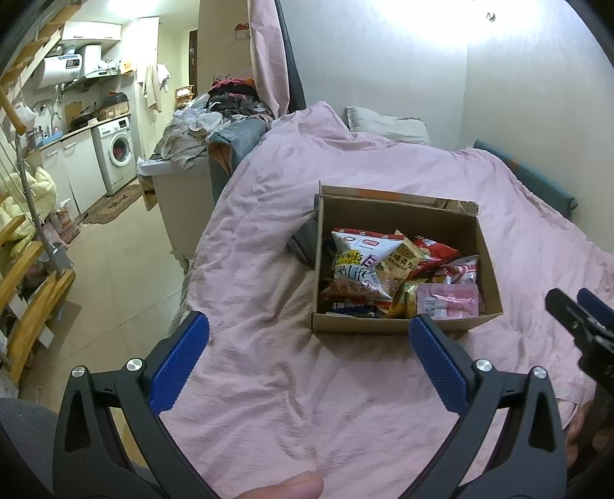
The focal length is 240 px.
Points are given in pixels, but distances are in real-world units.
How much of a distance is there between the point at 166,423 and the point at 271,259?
330 mm

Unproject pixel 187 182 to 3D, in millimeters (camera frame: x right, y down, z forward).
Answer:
(-436, -232, 751)

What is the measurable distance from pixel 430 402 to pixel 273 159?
2.099ft

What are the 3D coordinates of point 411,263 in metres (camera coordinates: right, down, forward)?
(0.143, 0.024, 0.308)

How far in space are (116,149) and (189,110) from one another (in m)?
1.986

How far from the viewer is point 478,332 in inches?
12.27

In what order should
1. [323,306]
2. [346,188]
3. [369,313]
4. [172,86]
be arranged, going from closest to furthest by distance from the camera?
[369,313] → [323,306] → [346,188] → [172,86]

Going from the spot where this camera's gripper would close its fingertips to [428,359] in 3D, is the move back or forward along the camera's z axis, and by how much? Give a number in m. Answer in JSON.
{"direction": "back", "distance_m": 0.046}

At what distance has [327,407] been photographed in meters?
0.232

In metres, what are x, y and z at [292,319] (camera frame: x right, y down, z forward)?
(-0.024, 0.109, 0.342)

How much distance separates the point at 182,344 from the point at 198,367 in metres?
0.222

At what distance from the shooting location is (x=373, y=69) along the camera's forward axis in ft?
4.254

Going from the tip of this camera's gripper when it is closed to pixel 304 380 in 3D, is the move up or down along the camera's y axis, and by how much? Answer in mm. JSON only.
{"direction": "down", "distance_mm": 130}

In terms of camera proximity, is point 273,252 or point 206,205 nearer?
point 273,252

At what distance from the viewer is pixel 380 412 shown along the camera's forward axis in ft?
0.733

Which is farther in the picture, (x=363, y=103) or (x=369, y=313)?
(x=363, y=103)

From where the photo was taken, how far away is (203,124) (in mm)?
722

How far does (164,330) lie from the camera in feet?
2.664

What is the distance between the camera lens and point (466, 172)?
3.049 ft

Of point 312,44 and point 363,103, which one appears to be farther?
point 363,103

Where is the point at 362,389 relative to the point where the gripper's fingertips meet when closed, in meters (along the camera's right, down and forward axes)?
(0.067, 0.143, 0.121)

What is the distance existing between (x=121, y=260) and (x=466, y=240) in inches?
63.72

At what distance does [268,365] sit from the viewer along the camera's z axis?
0.271 m

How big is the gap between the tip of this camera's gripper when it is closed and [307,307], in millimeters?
237

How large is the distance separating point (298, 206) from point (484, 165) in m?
1.072

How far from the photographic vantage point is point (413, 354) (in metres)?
0.290

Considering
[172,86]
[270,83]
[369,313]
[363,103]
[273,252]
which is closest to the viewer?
[369,313]
